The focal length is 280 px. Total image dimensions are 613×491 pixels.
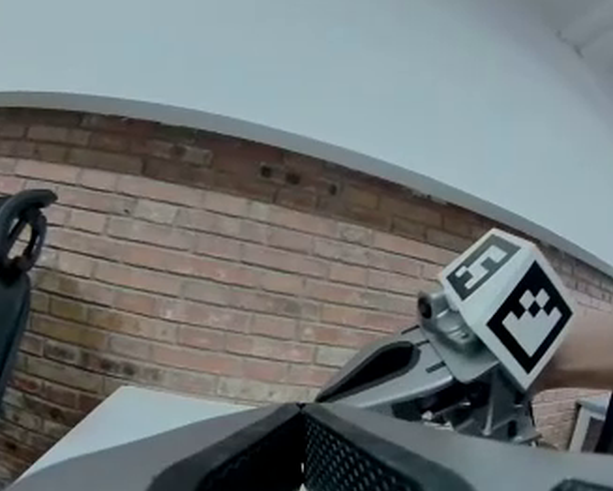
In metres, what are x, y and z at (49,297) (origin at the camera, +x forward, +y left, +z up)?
(0.590, 0.683, -0.125)

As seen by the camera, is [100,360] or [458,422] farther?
[100,360]

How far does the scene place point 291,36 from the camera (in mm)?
696

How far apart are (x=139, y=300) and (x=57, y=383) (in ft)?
1.14

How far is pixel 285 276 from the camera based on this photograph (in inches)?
29.30

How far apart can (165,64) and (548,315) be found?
846 millimetres

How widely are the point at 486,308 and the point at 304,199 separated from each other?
673 mm

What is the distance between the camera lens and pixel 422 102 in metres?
0.77

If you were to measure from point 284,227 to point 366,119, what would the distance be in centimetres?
36.3

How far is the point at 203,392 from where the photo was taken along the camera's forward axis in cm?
65.1

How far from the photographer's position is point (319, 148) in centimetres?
70.7

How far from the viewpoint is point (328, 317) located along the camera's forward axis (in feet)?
2.48

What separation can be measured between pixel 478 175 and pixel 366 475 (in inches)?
36.47

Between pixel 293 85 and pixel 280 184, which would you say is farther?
pixel 280 184

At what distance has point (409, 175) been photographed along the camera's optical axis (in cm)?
74.0

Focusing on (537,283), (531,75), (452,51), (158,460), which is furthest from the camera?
(531,75)

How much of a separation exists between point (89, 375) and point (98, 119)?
0.71 meters

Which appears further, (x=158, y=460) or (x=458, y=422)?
(x=458, y=422)

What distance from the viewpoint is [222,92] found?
0.63m

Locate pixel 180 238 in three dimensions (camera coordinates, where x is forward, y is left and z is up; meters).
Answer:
(0.693, 0.323, 0.020)

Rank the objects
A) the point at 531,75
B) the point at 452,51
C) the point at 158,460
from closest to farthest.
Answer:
the point at 158,460
the point at 452,51
the point at 531,75

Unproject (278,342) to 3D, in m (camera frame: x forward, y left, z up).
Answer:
(0.716, 0.074, -0.255)

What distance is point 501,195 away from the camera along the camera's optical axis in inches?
31.47
